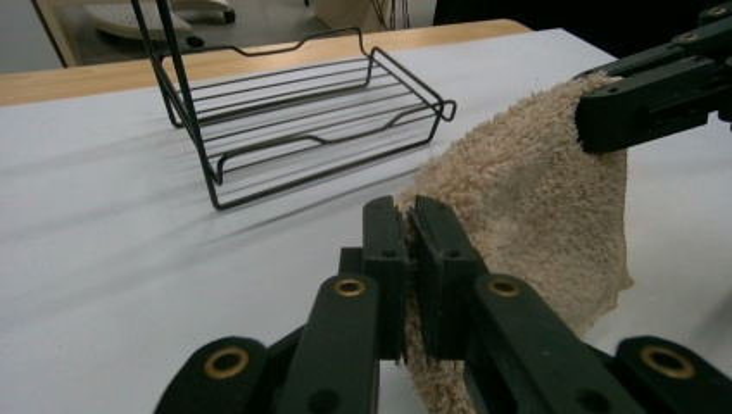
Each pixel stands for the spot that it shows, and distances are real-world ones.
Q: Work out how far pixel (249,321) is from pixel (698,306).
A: About 30.1 centimeters apart.
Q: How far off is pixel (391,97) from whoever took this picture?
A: That's 39.7 centimeters.
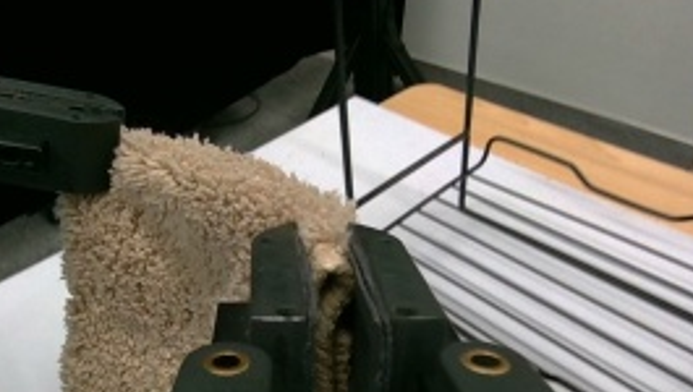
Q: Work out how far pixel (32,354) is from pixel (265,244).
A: About 30.5 centimeters apart.
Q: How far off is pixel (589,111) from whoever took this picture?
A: That's 152.4 centimeters.
